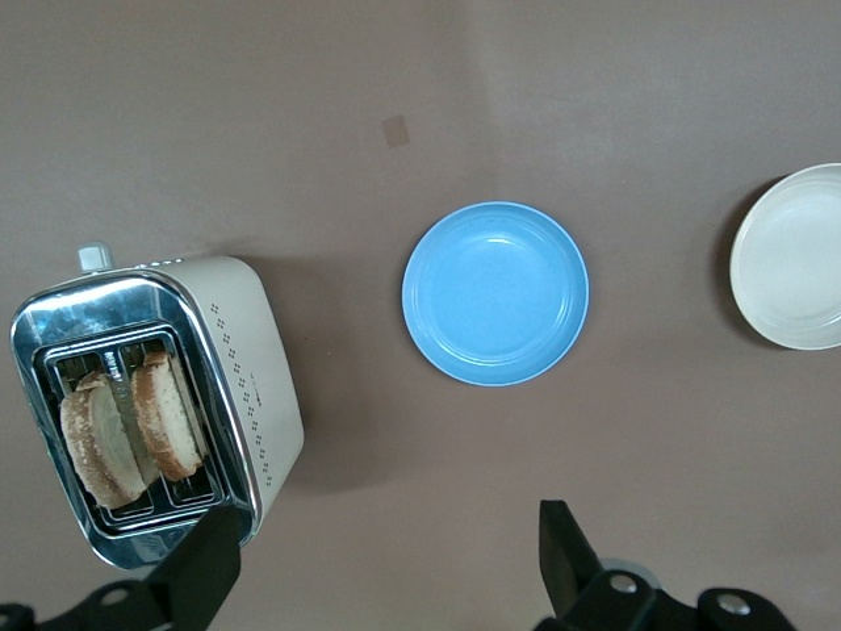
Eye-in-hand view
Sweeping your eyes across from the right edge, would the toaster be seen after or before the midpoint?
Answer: After
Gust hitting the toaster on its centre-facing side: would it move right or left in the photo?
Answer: Left
